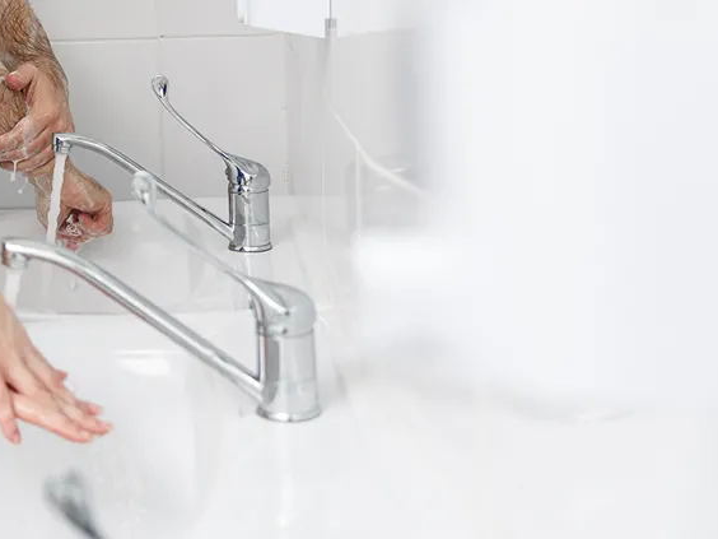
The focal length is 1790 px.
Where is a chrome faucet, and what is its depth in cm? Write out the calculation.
Position in the image: (267, 309)
Edge pixels: (1, 241), (313, 372)
Size in the image = √((313 - 1)² + (372 - 241)²) = 338 px
True size ≈ 21.5 cm
Depth = focal length · true size / size in the image = 1790 · 21.5 / 338 = 113.9 cm
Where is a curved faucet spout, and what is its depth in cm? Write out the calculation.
Position in the image: (134, 167)
Edge pixels: (57, 134), (233, 229)
Size in the image = √((233 - 57)² + (229 - 134)²) = 200 px
True size ≈ 17.5 cm
Depth = focal length · true size / size in the image = 1790 · 17.5 / 200 = 156.6 cm
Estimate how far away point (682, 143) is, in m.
0.743
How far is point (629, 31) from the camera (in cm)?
75.7
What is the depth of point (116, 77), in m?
2.039
